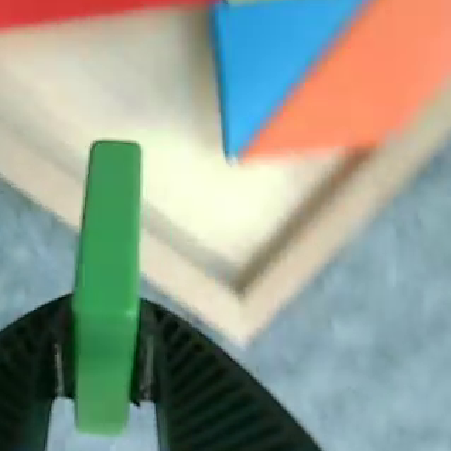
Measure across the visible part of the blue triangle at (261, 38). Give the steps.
Real size ~ 2.4 cm
Edges: (220, 4), (306, 76)
Apparent size = sqrt((306 - 220)**2 + (76 - 4)**2) = 112 px
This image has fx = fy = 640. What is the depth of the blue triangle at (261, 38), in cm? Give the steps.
Depth = focal length * real size / apparent size = 640 * 2.4 / 112 = 13.7 cm
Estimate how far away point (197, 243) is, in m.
0.160
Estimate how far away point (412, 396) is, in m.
0.180
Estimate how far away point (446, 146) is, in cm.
15.4
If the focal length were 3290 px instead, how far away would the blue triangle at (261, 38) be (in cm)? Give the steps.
Depth = focal length * real size / apparent size = 3290 * 2.4 / 112 = 70.5 cm
